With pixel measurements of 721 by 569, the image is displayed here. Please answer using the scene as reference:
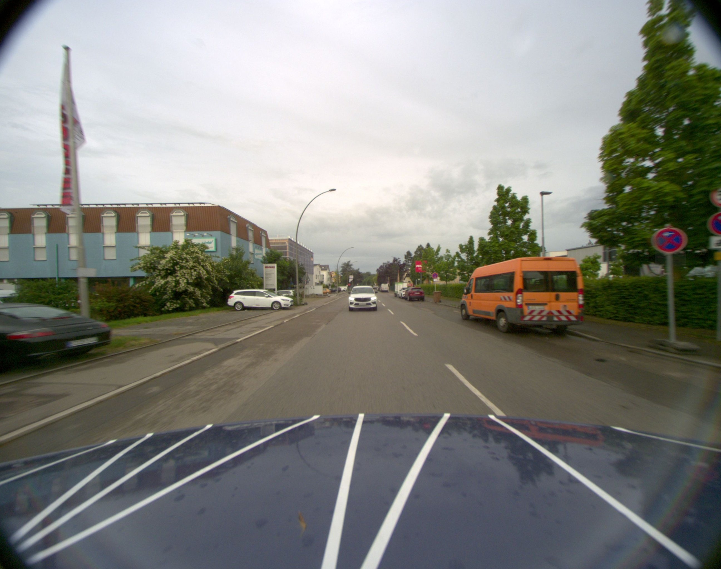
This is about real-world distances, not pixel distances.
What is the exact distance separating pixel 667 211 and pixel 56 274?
47457mm

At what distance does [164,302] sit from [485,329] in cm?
1966

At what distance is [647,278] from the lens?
1077cm

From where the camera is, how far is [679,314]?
769 centimetres

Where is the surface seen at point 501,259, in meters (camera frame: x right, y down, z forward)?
(9.11, -1.83, 16.56)

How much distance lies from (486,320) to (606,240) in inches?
207

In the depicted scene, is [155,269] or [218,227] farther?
[218,227]

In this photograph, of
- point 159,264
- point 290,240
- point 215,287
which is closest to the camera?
point 159,264

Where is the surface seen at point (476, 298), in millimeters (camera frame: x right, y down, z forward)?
(4845, 490, 10741)

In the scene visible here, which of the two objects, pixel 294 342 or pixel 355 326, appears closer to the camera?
pixel 294 342

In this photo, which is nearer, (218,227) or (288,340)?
(288,340)

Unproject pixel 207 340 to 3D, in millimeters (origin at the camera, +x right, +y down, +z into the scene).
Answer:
(-5014, 1737, 8221)

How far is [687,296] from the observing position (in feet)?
24.4

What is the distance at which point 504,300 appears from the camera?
8.56 metres

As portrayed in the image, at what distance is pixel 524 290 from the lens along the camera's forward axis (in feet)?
25.8

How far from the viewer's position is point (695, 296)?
287 inches

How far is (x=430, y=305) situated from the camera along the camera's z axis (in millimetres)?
23269

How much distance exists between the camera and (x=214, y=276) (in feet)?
60.6

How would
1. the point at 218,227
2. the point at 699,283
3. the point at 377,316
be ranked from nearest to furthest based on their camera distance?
the point at 699,283
the point at 377,316
the point at 218,227

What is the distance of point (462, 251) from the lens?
81.3ft

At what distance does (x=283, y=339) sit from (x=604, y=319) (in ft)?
40.7

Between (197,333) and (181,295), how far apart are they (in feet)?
35.5

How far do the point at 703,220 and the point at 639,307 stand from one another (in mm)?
3028
